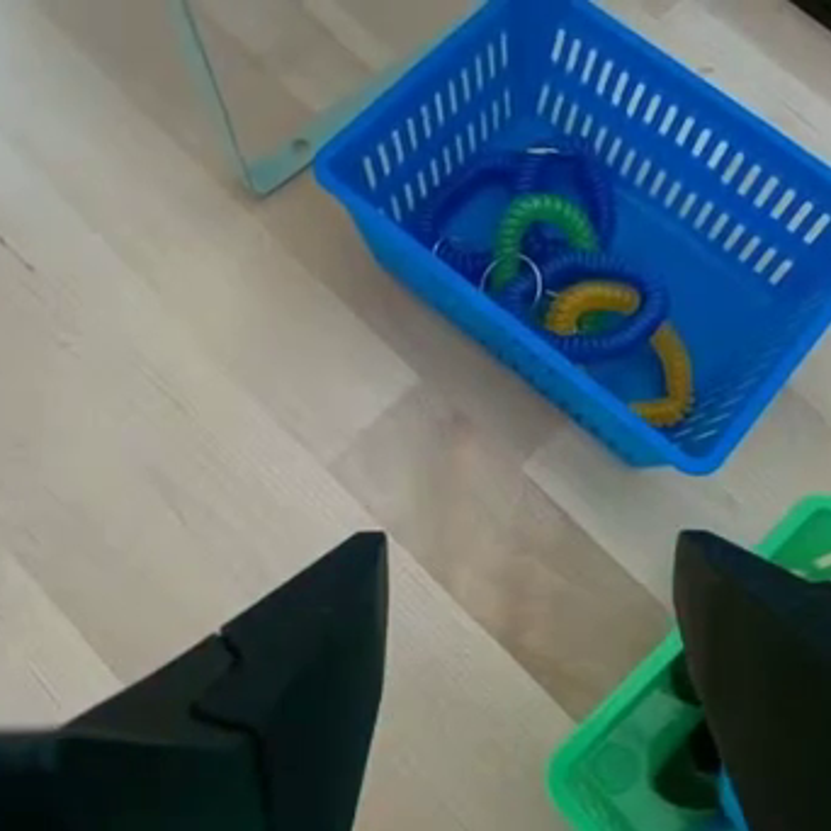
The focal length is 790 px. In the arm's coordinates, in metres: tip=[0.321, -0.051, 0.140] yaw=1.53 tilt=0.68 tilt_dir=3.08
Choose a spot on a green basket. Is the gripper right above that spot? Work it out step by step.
Green basket: pixel (824, 543)
Where the gripper would land: (492, 644)
Error right in the image: about 0.093 m
Error up in the image: about 0.026 m
Image right, in the arm's axes = (cos(yaw), sin(yaw)) = (cos(1.53), sin(1.53)) = (0.041, 0.999)
Image up, in the arm's axes = (-sin(yaw), cos(yaw)) = (-0.999, 0.041)
Move = error right * image right + error up * image up = 0.093 * (0.041, 0.999) + 0.026 * (-0.999, 0.041) = (-0.022, 0.094) m
Goal = tip + move = (0.321, -0.051) + (-0.022, 0.094) = (0.299, 0.043) m
Distance to move = sqrt((-0.022)^2 + 0.094^2) = 0.097 m
Lined up (within 0.02 m)? 0.097 >= 0.02, so no
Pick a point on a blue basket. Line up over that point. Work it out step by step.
Blue basket: pixel (749, 229)
Where the gripper would land: (492, 644)
Error right in the image: about 0.092 m
Error up in the image: about 0.143 m
Image right, in the arm's axes = (cos(yaw), sin(yaw)) = (cos(1.53), sin(1.53)) = (0.041, 0.999)
Image up, in the arm's axes = (-sin(yaw), cos(yaw)) = (-0.999, 0.041)
Move = error right * image right + error up * image up = 0.092 * (0.041, 0.999) + 0.143 * (-0.999, 0.041) = (-0.139, 0.098) m
Goal = tip + move = (0.321, -0.051) + (-0.139, 0.098) = (0.182, 0.047) m
Distance to move = sqrt((-0.139)^2 + 0.098^2) = 0.170 m
Lined up to begin with (within 0.02 m)? 0.170 >= 0.02, so no
